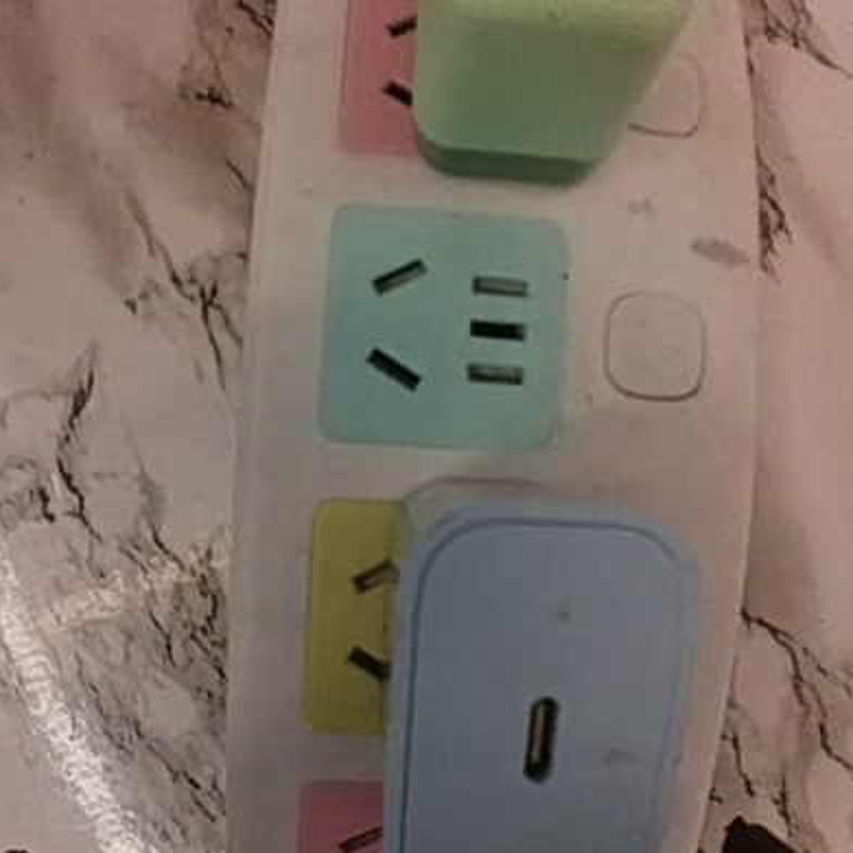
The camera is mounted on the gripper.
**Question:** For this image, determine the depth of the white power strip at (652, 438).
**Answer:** ~10.3 centimeters

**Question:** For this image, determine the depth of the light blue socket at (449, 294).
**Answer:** ~10.2 centimeters

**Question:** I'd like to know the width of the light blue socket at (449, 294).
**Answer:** ~3.4 centimeters

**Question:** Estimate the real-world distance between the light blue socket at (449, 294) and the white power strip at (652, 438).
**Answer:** ~3.6 centimeters

